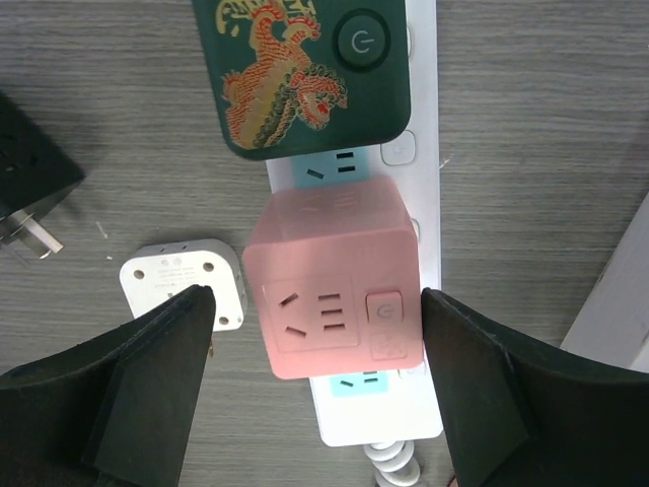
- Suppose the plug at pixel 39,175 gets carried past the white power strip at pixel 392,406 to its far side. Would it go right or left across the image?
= right
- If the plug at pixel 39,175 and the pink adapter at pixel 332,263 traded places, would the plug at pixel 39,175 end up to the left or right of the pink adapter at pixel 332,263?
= right
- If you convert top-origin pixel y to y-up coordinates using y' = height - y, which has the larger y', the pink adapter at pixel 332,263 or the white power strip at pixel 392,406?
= the pink adapter
